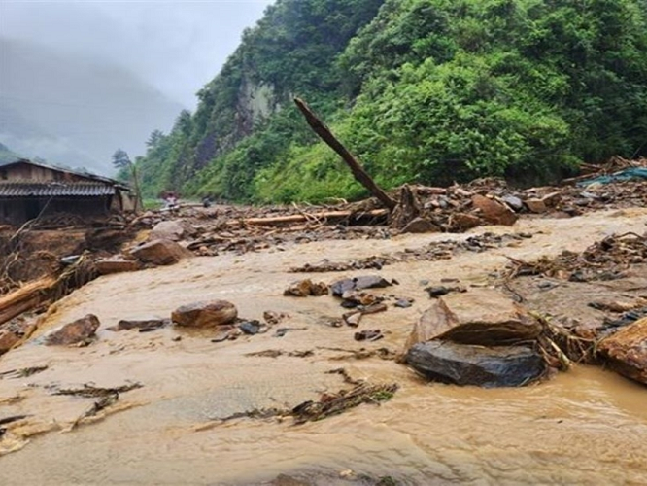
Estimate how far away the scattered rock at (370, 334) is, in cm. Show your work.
Opposite edges: (353, 336), (383, 334)
Actual size: about 27.3 cm
Apparent size = sqrt((383 - 353)^2 + (336 - 334)^2) = 30 px
Focal length: about 480 px
Distance from the camera = focal length * actual size / apparent size = 480 * 27.3 / 30 = 436.8 cm
